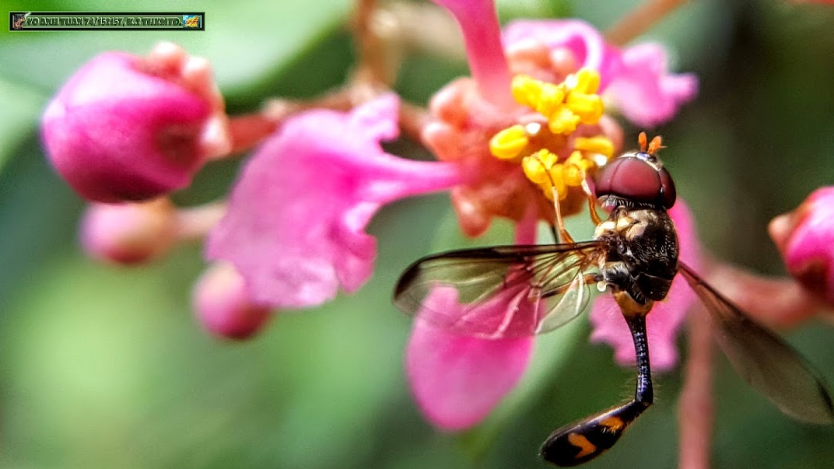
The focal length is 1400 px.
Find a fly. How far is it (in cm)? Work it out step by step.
Position in the image: (621, 275)
Endpoints: (412, 264), (819, 376)
Size in pixels = √((819 - 412)² + (376 - 264)²) = 422 px
Real size ≈ 1.4 cm
Depth = focal length × real size / size in pixels = 1400 × 1.4 / 422 = 4.6 cm
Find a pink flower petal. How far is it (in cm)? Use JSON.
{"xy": [317, 204], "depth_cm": 4.7}
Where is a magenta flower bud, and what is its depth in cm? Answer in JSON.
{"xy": [135, 125], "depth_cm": 4.6}
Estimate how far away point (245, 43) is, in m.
0.059
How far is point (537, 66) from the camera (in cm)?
5.2
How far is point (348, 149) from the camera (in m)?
0.047
